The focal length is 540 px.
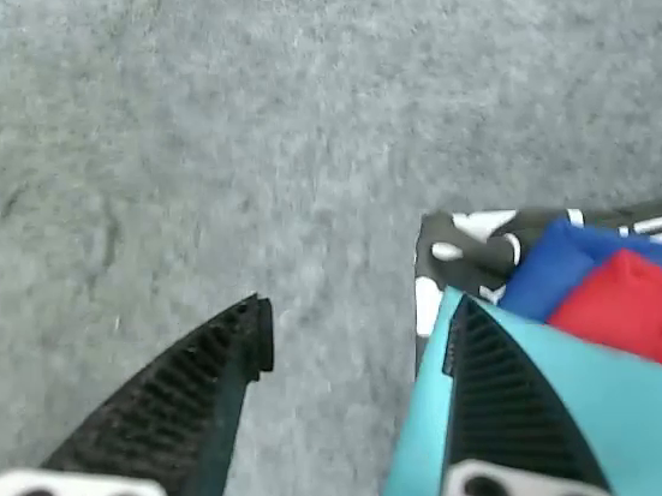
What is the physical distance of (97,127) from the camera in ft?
0.69

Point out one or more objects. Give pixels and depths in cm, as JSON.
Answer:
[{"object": "blue shirt", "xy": [578, 260], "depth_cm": 18.4}, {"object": "teal shirt", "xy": [626, 428], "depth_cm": 16.3}]

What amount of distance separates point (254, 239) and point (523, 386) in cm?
14.0

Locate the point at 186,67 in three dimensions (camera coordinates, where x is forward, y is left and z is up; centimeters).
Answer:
(21.0, 5.6, 7.0)

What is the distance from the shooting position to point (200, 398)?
97 mm

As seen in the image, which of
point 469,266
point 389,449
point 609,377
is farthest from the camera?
point 389,449

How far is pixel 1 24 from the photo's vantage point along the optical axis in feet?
0.67

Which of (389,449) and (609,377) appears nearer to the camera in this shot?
(609,377)

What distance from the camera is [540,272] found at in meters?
0.20

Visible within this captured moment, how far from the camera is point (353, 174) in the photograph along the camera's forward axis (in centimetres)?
21.9

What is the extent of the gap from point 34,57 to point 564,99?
20.7 cm

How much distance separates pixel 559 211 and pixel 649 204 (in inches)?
1.29

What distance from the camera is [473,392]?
0.329 ft

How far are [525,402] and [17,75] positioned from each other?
0.699 ft

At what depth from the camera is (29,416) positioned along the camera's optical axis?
0.751 feet

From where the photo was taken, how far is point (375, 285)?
22.5 centimetres

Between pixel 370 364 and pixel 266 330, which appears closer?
pixel 266 330

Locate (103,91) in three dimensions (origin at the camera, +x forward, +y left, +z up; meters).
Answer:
(0.210, 0.089, 0.061)
